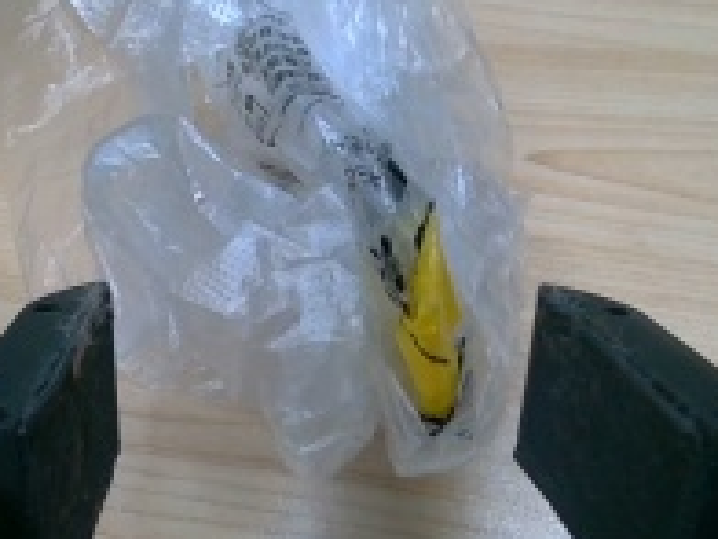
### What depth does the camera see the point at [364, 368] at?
~9.7 centimeters

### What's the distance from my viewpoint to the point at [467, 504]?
~13.9 centimeters

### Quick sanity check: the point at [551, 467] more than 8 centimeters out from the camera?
yes

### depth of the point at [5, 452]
~6.5 centimeters

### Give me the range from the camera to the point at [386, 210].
~9.0 centimeters

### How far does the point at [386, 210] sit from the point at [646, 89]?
~13.2 centimeters

